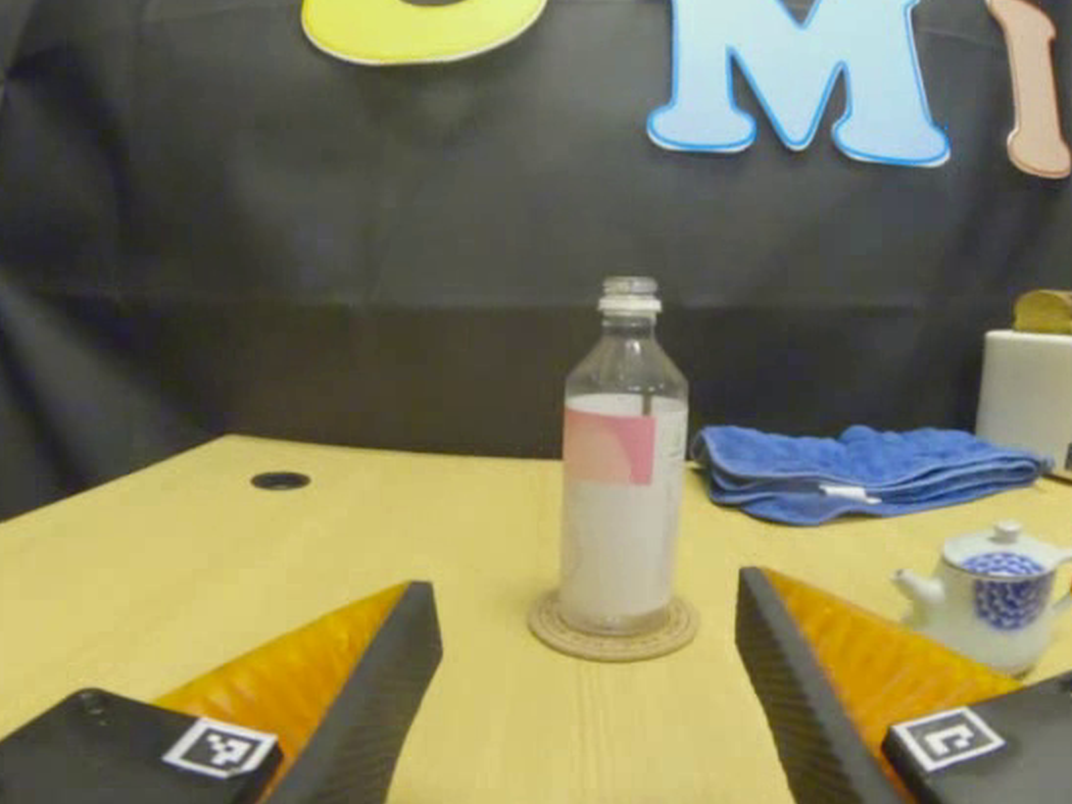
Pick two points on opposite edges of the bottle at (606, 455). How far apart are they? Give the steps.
Physical size ≈ 5.7 cm
Endpoints: (564, 454), (683, 457)
Size in the image = √((683 - 564)² + (457 - 454)²) = 119 px
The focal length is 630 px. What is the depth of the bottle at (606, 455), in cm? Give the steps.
Depth = focal length × physical size / size in the image = 630 × 5.7 / 119 = 30.2 cm
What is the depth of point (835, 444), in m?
0.62
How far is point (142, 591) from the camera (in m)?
0.28
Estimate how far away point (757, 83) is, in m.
0.64
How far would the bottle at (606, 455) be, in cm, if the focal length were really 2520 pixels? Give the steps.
Depth = focal length × physical size / size in the image = 2520 × 5.7 / 119 = 120.7 cm
